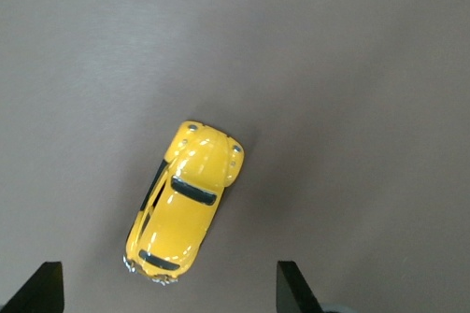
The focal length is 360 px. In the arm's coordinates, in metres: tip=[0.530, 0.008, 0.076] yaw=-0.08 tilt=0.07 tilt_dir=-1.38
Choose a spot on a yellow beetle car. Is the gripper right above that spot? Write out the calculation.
Yellow beetle car: at (202, 163)
Where the gripper would land: (174, 222)
Gap right in the picture ≈ 0.017 m
Gap up in the picture ≈ 0.033 m
Picture right, in the arm's axes = (cos(yaw), sin(yaw)) = (cos(-0.08), sin(-0.08)) = (0.997, -0.080)
Picture up, in the arm's axes = (-sin(yaw), cos(yaw)) = (0.080, 0.997)
Move = gap right × picture right + gap up × picture up = 0.017 × (0.997, -0.080) + 0.033 × (0.080, 0.997) = (0.020, 0.032) m
Goal = tip + move = (0.530, 0.008) + (0.020, 0.032) = (0.550, 0.040) m
Distance to move = √(0.020² + 0.032²) = 0.038 m
Lined up (within 0.02 m)? 0.038 ≥ 0.02, so no
